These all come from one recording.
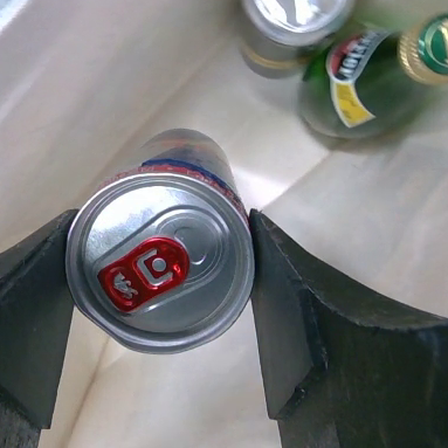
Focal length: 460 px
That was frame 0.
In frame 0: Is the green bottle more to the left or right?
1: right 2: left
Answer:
1: right
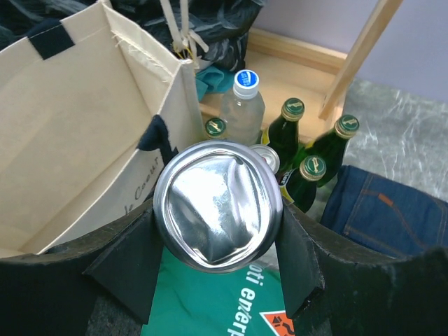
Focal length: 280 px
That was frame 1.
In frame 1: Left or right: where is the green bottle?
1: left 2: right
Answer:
2: right
